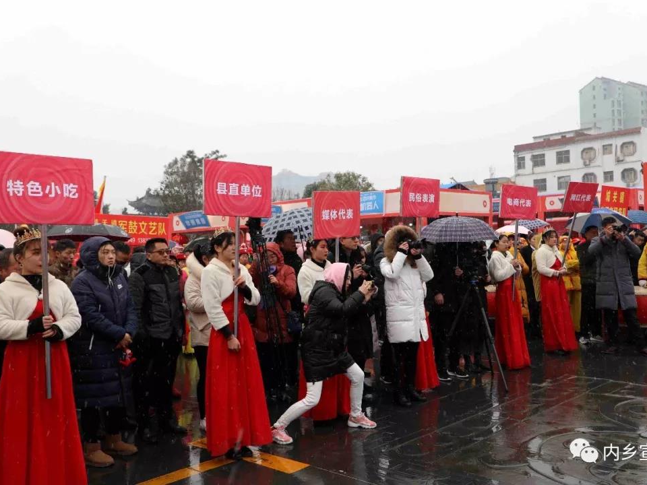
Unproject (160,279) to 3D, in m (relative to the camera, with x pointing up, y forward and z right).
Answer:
(-0.33, 5.59, -1.45)

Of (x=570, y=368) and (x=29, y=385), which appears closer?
(x=29, y=385)

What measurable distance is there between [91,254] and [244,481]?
6.72 feet

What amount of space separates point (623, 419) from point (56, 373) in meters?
4.63

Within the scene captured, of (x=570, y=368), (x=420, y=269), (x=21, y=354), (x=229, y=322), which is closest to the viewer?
(x=21, y=354)

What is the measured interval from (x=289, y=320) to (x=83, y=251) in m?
2.42

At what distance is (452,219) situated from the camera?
7.10 meters

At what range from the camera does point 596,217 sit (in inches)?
440

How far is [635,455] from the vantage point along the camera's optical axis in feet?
14.8

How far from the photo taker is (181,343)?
5708mm

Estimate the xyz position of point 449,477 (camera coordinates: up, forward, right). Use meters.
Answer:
(-1.61, 4.23, 0.86)

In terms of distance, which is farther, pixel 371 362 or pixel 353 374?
pixel 371 362

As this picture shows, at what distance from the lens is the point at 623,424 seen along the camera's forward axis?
17.3ft

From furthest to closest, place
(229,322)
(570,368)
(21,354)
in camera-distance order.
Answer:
(570,368) > (229,322) > (21,354)

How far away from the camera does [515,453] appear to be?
4.66 metres

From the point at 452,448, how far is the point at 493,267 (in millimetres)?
3476

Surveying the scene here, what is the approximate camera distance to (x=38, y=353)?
411 cm

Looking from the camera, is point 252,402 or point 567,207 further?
point 567,207

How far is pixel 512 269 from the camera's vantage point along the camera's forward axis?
307 inches

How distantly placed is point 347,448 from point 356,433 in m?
0.42

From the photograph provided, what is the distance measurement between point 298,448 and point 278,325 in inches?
63.3

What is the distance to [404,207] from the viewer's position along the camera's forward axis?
835cm

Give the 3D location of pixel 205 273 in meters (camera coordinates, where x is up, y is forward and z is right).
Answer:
(-0.24, 4.88, -0.92)
